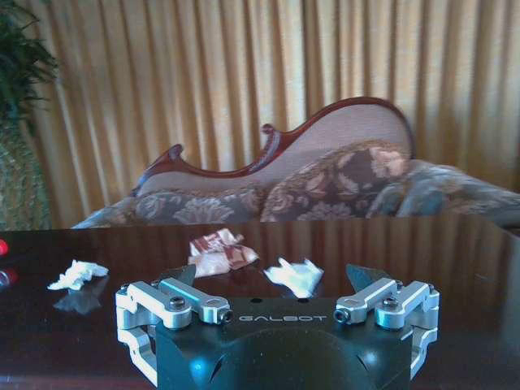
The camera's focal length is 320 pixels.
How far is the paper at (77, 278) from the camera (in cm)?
51.5
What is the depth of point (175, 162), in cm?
195.0
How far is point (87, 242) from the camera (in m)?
0.692
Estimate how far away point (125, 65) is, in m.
2.360
